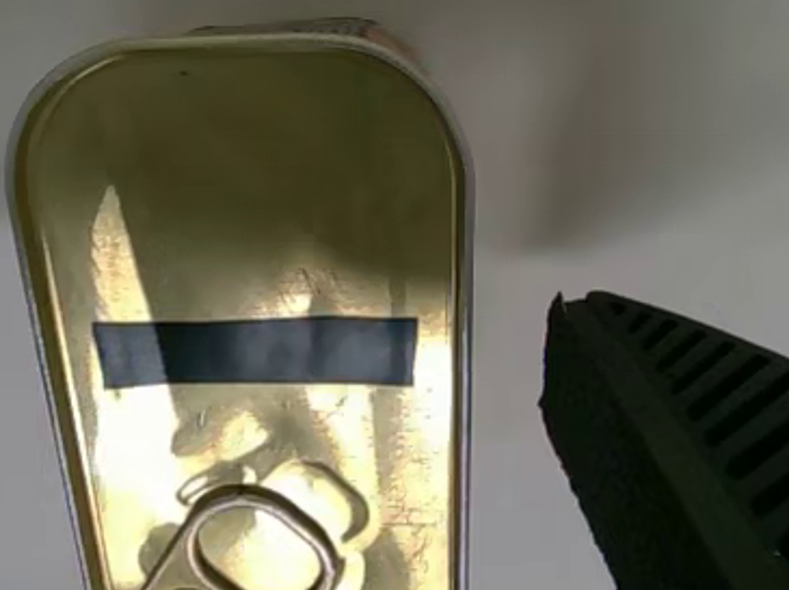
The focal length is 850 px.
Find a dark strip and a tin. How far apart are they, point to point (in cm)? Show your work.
Dark strip: pixel (325, 349), depth ≈ 11.2 cm
Tin: pixel (243, 197), depth ≈ 10.5 cm
Difference across the image ≈ 2.2 cm
Depth difference = 11.2 - 10.5 = 0.7 cm
Straight-line distance = √(difference across the image² + depth difference²) = √(2.2² + 0.7²) = 2.3 cm
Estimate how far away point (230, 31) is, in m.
0.14
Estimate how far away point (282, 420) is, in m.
0.12
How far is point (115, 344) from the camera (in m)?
0.12
